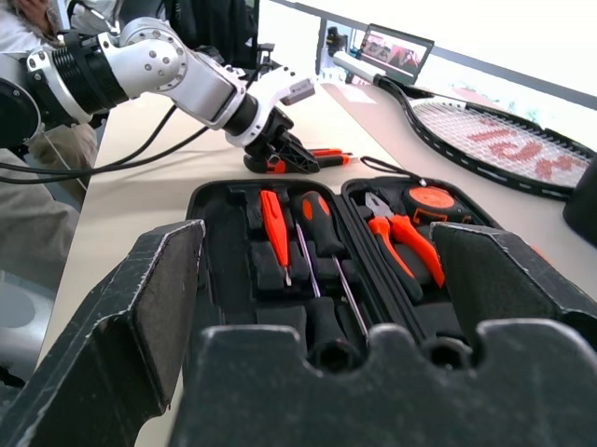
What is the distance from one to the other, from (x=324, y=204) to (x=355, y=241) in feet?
0.194

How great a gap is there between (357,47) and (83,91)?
42.42 inches

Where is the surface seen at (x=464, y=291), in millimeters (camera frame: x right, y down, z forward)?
(39, 16, 85)

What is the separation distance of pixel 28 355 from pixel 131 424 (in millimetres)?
436

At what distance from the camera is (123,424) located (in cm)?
6.2

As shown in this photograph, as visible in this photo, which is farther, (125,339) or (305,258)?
(305,258)

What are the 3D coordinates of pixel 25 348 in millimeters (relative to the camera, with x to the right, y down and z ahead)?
(-290, 138, 396)

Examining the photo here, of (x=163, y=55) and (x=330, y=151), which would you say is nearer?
(x=163, y=55)

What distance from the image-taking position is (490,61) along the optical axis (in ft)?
3.298

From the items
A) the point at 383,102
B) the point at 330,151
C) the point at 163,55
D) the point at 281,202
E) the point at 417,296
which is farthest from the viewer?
the point at 383,102

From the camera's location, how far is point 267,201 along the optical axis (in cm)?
35.4

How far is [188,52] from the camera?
1.083ft

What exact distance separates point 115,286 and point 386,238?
28.2 cm

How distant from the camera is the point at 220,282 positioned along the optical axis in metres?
0.286

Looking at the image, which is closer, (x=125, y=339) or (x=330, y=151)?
(x=125, y=339)

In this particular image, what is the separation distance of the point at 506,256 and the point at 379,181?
0.343m

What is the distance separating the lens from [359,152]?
52.8 cm

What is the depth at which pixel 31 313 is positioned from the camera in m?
0.417

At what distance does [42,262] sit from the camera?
71.4 cm

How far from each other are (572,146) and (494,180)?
21.7 cm

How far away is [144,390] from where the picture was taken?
0.216ft

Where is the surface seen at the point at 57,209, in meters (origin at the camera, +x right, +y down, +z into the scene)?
(-0.481, -0.022, 0.748)

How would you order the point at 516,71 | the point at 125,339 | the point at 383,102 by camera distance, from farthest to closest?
the point at 516,71, the point at 383,102, the point at 125,339
